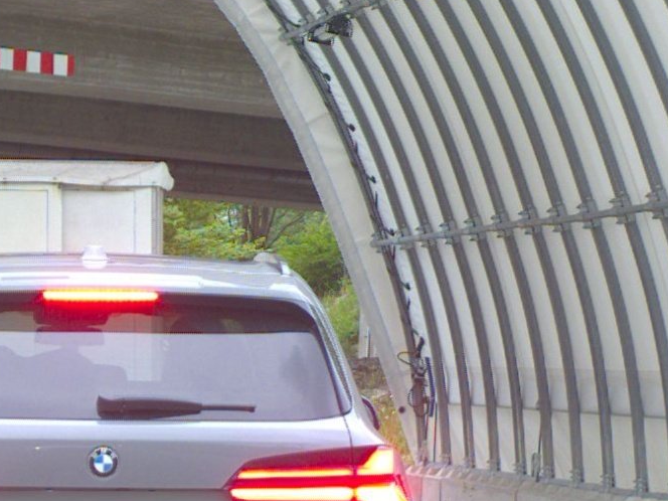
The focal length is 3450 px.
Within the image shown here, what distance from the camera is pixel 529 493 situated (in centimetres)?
2406

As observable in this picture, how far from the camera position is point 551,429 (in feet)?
81.1

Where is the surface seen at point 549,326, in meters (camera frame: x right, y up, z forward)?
(1.53, -0.53, 24.38)

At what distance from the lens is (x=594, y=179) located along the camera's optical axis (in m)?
22.4

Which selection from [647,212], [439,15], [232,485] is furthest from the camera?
[439,15]

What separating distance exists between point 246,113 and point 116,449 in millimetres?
40808

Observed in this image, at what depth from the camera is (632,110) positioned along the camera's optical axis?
2109 cm

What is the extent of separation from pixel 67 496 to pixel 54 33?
32.3 m

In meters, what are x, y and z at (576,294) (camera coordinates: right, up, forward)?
(1.65, -0.30, 23.48)

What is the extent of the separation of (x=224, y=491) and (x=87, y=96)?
3908 centimetres

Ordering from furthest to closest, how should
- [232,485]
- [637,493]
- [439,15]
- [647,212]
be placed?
[439,15]
[637,493]
[647,212]
[232,485]

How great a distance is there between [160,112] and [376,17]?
77.6ft

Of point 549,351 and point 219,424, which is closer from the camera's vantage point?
point 219,424

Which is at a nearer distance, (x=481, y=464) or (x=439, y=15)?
(x=439, y=15)

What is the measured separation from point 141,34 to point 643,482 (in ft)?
67.9

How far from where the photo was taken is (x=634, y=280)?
22161 mm

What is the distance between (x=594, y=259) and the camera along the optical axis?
2285 centimetres

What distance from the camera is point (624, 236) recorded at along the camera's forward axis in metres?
22.1

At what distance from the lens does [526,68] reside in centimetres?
2284

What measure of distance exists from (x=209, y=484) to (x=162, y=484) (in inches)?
5.0

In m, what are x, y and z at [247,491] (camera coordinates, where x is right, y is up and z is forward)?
(-0.23, -0.64, 9.22)

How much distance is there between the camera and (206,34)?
141 ft

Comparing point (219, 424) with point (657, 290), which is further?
point (657, 290)
